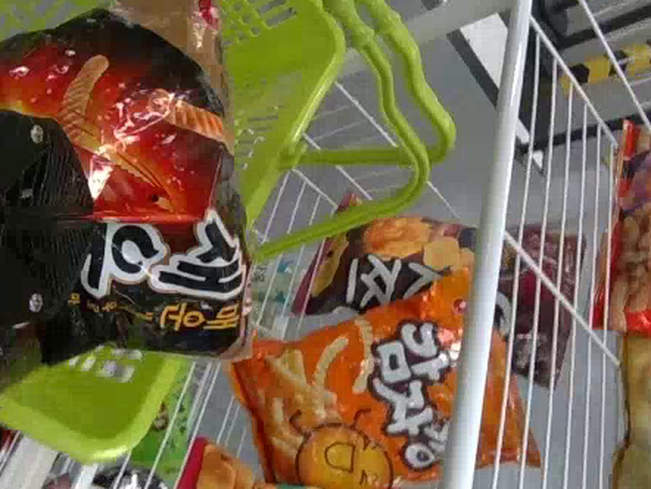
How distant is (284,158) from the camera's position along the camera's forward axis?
0.369m

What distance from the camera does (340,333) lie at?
0.478 meters

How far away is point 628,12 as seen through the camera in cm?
293.8

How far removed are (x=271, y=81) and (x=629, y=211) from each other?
28.1 cm

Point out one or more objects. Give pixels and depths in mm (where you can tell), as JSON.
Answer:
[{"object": "basket", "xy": [304, 41], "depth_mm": 446}, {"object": "spicy shrimp crackers", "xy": [156, 137]}]

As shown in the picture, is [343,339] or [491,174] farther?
[343,339]

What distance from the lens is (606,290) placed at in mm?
390

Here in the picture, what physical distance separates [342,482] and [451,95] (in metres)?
2.184

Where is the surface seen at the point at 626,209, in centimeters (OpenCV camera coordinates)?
(20.9, -2.5, 41.6)

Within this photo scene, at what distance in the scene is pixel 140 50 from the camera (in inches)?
7.66

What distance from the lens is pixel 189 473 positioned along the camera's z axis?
1.444 feet

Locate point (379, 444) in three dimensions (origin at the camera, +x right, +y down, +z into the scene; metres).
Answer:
(0.042, 0.158, 0.470)

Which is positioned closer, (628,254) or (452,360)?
(628,254)

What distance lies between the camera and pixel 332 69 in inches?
16.56

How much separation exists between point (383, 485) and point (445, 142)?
12.75 inches

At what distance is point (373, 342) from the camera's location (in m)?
0.469

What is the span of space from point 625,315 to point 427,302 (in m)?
0.147

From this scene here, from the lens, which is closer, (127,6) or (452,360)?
(127,6)
